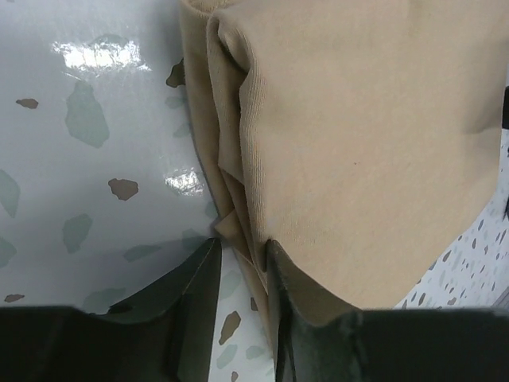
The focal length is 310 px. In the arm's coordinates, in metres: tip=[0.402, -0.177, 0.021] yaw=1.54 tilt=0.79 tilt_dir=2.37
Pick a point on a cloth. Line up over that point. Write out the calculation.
Cloth: pixel (347, 117)
Where the gripper would land: (242, 244)
Gap right in the image ≈ 0.055 m
Gap up in the image ≈ 0.059 m
Image right, in the arm's axes = (cos(yaw), sin(yaw)) = (cos(1.54), sin(1.54)) = (0.031, 1.000)
Image up, in the arm's axes = (-sin(yaw), cos(yaw)) = (-1.000, 0.031)
Move = gap right · image right + gap up · image up = 0.055 · (0.031, 1.000) + 0.059 · (-1.000, 0.031) = (-0.057, 0.057) m
New position = tip + move = (0.402, -0.177) + (-0.057, 0.057) = (0.345, -0.120) m
Distance to move = √((-0.057)² + 0.057²) = 0.081 m
Lined up already (within 0.02 m)? 0.081 ≥ 0.02, so no
